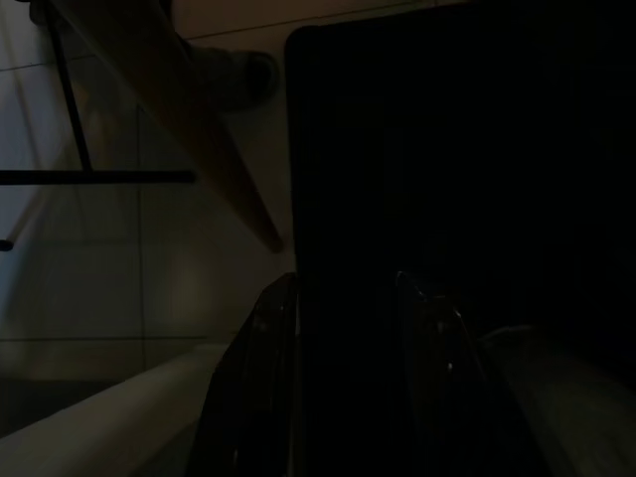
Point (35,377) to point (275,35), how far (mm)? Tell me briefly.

Taking depth into account, point (35,377) and point (275,35) are 852 mm apart.

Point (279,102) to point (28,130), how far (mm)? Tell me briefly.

Taking depth into account, point (279,102) and point (28,130) are 567 mm apart.

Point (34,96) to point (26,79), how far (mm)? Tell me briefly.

Taking depth into account, point (34,96) and point (26,79) are 46 mm apart.

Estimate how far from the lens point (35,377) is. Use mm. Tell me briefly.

Point (35,377) sits 822 mm from the camera.

